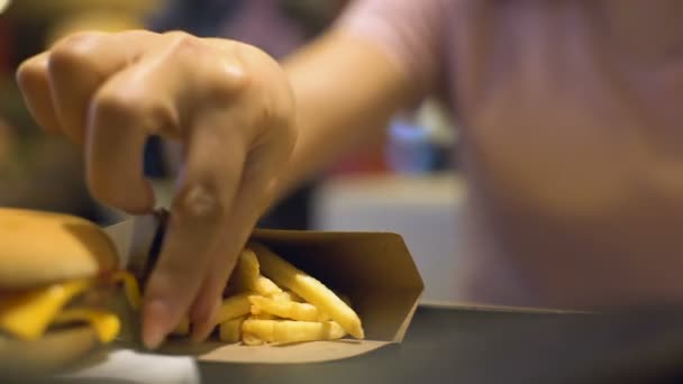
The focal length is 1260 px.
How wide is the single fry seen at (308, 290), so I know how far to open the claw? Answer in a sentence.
Edge to edge, the single fry seen at (308, 290) spans 0.010 metres.

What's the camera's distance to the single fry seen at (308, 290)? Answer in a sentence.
Looking through the camera, the single fry seen at (308, 290) is about 0.523 metres away.

